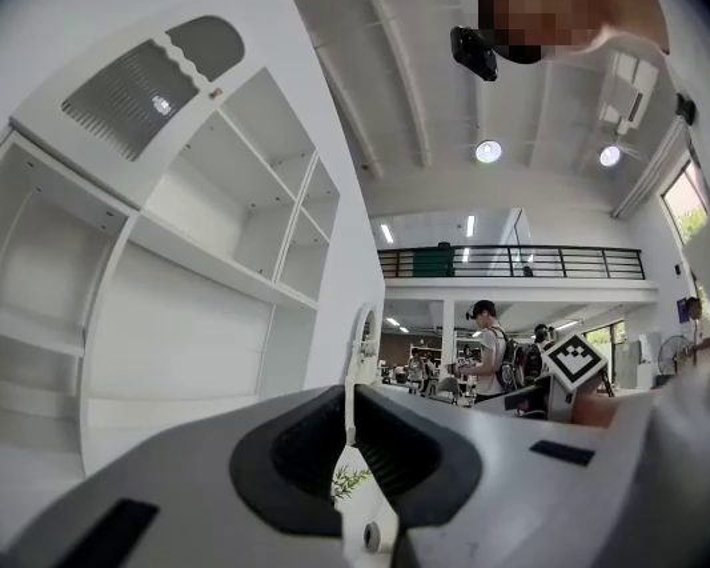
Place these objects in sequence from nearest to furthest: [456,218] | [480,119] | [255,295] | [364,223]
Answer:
[255,295] < [364,223] < [480,119] < [456,218]

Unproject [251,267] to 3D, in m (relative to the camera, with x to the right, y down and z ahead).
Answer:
(-0.351, -0.058, 0.632)

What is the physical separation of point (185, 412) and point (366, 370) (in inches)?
54.54

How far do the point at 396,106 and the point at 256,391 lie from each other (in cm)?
556.6

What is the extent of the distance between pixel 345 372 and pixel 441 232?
5.19m

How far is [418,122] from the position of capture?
12.823 feet

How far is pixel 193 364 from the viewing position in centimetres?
54.0

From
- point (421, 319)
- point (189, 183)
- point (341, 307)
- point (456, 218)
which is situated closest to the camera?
point (189, 183)

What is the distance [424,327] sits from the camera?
238.95 inches

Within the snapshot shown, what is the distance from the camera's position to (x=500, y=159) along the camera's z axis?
169.68 inches

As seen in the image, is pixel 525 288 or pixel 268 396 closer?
pixel 268 396

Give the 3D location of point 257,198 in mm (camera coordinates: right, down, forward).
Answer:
(-354, -319, 662)

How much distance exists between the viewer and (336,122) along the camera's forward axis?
1.50 metres

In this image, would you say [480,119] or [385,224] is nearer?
[480,119]

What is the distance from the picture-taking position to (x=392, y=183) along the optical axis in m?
5.38

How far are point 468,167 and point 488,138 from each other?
996mm

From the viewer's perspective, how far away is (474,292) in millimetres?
3852

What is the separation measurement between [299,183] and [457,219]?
5.72 meters

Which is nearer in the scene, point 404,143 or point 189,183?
point 189,183

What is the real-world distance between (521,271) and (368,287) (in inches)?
168.05

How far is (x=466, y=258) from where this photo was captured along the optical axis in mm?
4315

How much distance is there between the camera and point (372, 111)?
3.88 metres

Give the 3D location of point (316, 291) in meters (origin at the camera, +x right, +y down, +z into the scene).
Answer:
(-0.166, 0.031, 0.854)
